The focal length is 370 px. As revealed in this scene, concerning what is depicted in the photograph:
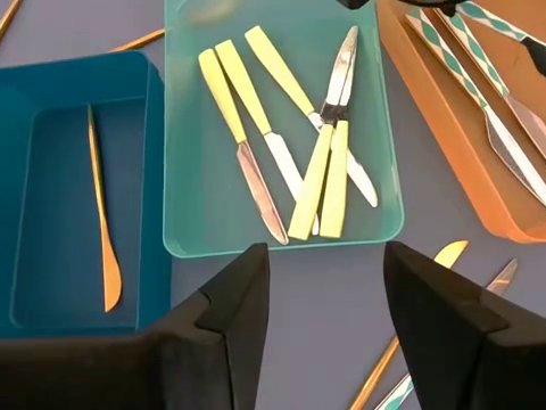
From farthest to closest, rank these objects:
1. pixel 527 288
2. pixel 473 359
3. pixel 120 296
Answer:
pixel 120 296
pixel 527 288
pixel 473 359

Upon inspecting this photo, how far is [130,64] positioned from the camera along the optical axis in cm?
35.2

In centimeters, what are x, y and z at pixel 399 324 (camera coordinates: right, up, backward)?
(3.2, -3.0, -9.2)

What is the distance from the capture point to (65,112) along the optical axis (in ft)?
1.364

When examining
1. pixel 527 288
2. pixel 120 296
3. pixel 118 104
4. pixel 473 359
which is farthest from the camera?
pixel 118 104

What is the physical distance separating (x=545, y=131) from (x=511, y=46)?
3.52 inches

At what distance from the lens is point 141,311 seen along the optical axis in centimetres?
29.5

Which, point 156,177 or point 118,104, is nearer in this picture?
point 156,177

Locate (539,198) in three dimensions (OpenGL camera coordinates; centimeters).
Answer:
(22.6, 0.5, -30.0)

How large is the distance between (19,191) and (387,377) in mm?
403

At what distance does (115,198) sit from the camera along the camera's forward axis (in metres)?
0.380

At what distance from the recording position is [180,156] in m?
0.343

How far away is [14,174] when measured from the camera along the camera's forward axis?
15.47 inches

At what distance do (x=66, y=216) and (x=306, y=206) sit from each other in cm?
24.9

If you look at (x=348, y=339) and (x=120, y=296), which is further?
(x=120, y=296)

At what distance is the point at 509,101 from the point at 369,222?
0.165 meters

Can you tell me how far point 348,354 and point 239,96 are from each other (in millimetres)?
264

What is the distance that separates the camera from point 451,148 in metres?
0.301

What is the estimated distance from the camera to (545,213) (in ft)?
0.978

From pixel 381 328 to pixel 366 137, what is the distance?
17.0 cm

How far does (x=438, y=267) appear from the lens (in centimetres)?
8.5

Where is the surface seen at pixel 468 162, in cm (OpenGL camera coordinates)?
(15.0, 3.3, -27.7)
